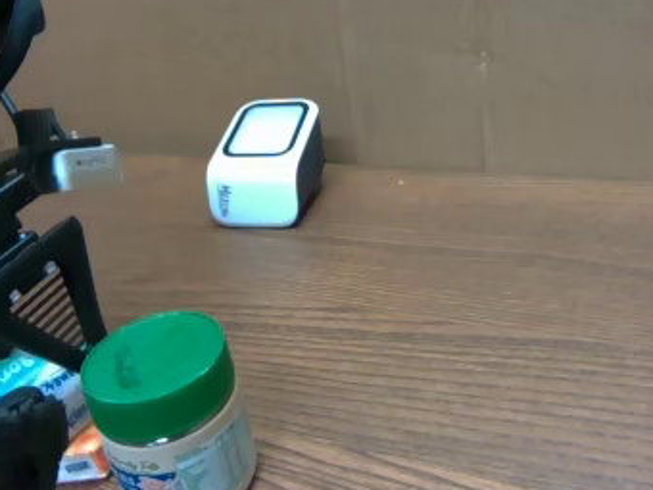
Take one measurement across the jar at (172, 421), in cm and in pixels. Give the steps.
Physical size ≈ 6.0 cm
Endpoints: (105, 444), (241, 398)
Apparent size = √((241 − 105)² + (444 − 398)²) = 144 px
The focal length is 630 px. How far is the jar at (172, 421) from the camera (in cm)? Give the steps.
Depth = focal length × physical size ÷ apparent size = 630 × 6.0 ÷ 144 = 26.2 cm
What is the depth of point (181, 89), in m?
0.77
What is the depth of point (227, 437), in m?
0.28
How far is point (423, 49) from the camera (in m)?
0.62
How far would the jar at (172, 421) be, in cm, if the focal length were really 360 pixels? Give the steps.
Depth = focal length × physical size ÷ apparent size = 360 × 6.0 ÷ 144 = 15.0 cm
